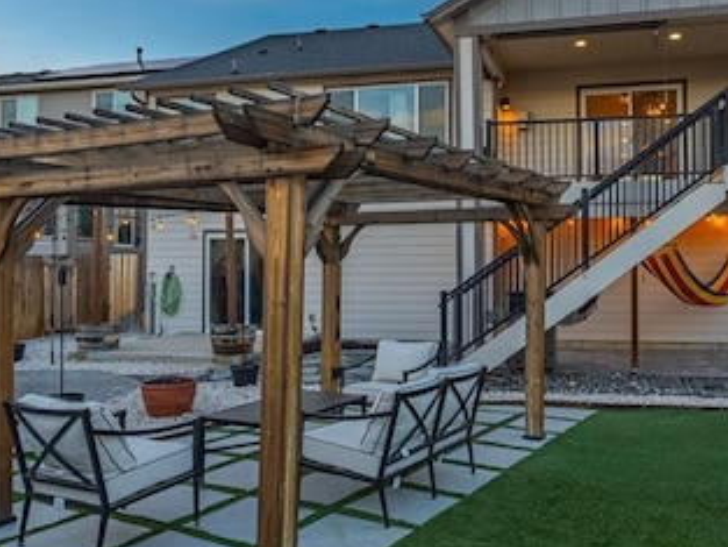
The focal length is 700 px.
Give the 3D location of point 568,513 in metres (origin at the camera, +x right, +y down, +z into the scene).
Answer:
(1.43, 1.66, 4.69)

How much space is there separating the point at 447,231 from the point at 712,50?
582 centimetres

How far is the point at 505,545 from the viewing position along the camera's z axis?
4.19 meters

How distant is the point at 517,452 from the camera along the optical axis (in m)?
6.30

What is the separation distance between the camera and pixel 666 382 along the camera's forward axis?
9.23m

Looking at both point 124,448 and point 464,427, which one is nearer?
point 124,448

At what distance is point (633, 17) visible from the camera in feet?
33.1

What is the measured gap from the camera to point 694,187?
890 cm

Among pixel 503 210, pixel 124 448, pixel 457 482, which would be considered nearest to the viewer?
pixel 124 448

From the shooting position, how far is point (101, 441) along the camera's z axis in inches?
174

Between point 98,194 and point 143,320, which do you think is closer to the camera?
point 98,194

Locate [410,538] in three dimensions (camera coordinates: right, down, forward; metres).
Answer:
(0.31, 1.66, 4.38)

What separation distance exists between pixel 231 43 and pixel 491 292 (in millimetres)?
14069

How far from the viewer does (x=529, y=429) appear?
6819 millimetres

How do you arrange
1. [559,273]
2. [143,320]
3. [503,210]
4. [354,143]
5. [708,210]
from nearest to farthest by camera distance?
[354,143] < [503,210] < [708,210] < [559,273] < [143,320]

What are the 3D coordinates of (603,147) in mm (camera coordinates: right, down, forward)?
(4279, -2226, 11918)

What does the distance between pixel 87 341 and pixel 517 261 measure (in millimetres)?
8283

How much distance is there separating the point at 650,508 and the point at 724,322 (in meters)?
9.13

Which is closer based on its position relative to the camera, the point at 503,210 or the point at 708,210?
the point at 503,210

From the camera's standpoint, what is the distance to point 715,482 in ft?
17.0

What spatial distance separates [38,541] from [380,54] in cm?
1214

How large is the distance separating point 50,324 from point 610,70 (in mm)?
13440

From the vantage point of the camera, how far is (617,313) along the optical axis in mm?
12965
